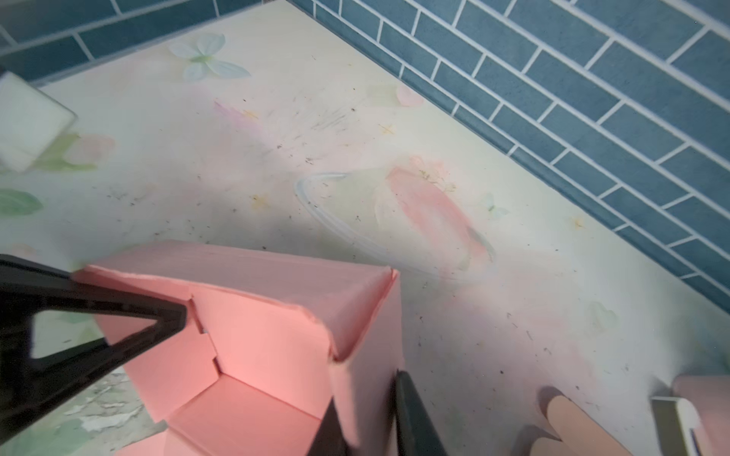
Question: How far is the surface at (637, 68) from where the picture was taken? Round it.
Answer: 32 cm.

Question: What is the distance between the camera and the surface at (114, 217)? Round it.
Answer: 27 cm.

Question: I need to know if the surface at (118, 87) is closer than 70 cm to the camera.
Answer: Yes.

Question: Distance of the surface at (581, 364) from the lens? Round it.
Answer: 31 cm.

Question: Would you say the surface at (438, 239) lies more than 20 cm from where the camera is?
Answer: Yes.

